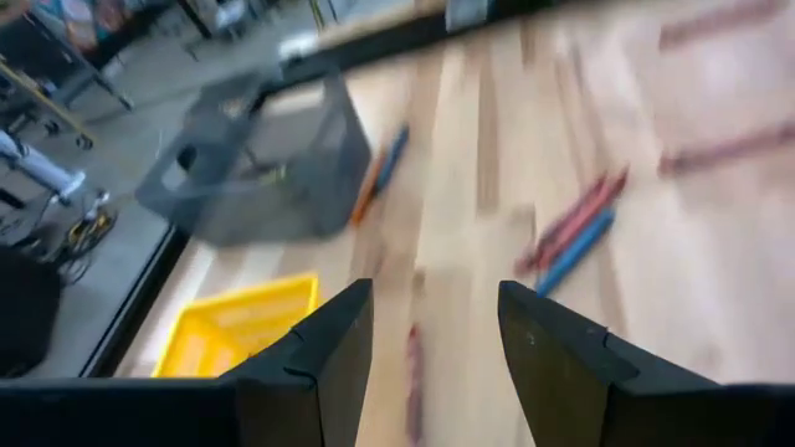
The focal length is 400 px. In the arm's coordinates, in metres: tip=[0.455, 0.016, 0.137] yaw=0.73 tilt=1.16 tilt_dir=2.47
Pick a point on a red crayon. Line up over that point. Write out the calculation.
Red crayon: at (574, 234)
Going straight down, the gripper lands at: (520, 446)
Offset right in the image ≈ 0.060 m
Offset up in the image ≈ 0.115 m
Image right, in the arm's axes = (cos(yaw), sin(yaw)) = (cos(0.73), sin(0.73)) = (0.745, 0.667)
Image up, in the arm's axes = (-sin(yaw), cos(yaw)) = (-0.667, 0.745)
Move = offset right × image right + offset up × image up = 0.060 × (0.745, 0.667) + 0.115 × (-0.667, 0.745) = (-0.032, 0.126) m
Goal = tip + move = (0.455, 0.016) + (-0.032, 0.126) = (0.423, 0.142) m
Distance to move = √((-0.032)² + 0.126²) = 0.130 m
Lined up already (within 0.02 m)? 0.130 ≥ 0.02, so no
